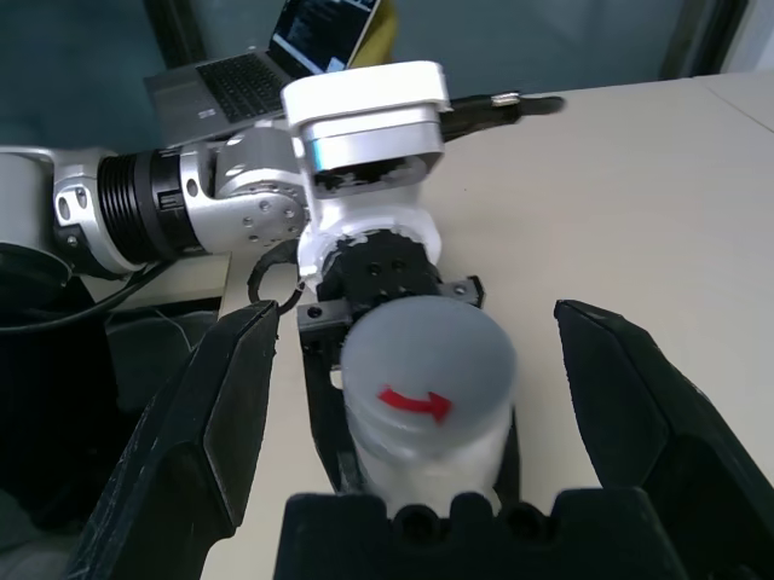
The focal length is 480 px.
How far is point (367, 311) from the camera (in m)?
0.163
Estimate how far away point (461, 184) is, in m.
0.498
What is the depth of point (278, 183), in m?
0.207
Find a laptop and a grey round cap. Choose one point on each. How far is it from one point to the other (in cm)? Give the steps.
Laptop: at (211, 99), depth ≈ 58.4 cm
Grey round cap: at (428, 365), depth ≈ 12.5 cm
Gap in the image plane ≈ 33.7 cm
Depth gap = 58.4 - 12.5 = 45.9 cm
Straight-line distance = sqrt(gap in the image plane^2 + depth gap^2) = sqrt(33.7^2 + 45.9^2) = 56.9 cm
